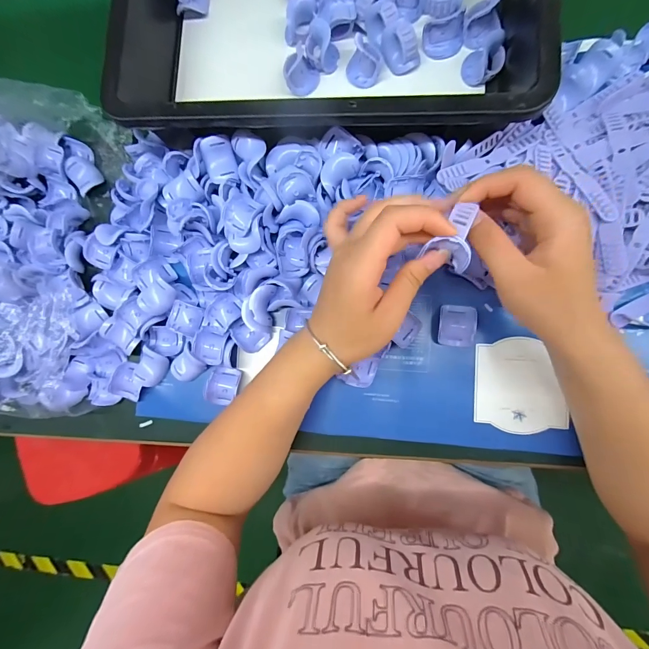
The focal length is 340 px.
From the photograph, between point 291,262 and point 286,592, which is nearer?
point 286,592

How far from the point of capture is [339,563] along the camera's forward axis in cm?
22.0

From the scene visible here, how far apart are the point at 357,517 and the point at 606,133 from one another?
1.383ft

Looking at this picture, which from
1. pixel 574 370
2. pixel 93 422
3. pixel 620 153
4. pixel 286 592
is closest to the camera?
pixel 286 592

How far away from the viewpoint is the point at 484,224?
214 mm

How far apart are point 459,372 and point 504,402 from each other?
0.045 meters

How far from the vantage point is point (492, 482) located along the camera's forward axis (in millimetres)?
404

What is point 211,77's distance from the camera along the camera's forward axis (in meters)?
0.363

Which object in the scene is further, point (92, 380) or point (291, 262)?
point (92, 380)

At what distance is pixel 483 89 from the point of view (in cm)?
31.2

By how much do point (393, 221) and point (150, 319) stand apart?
0.864 ft

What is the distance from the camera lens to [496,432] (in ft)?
0.995

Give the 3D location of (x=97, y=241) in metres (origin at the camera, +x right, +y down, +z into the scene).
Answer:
(-0.230, -0.084, 0.344)

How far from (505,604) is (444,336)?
18.5 cm

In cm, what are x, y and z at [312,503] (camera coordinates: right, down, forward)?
(-1.3, 20.8, 39.7)

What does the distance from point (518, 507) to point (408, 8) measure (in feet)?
1.689

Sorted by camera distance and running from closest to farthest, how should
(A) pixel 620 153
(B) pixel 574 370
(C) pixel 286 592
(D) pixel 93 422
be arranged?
(C) pixel 286 592
(B) pixel 574 370
(A) pixel 620 153
(D) pixel 93 422

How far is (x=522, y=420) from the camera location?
11.86 inches

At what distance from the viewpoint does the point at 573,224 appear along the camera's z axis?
19.4 cm

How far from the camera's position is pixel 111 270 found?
34.5 centimetres

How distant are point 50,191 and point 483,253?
44.6 centimetres

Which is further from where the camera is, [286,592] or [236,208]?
[236,208]

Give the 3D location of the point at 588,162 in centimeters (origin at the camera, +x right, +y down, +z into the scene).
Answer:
(22.2, -13.6, 28.5)
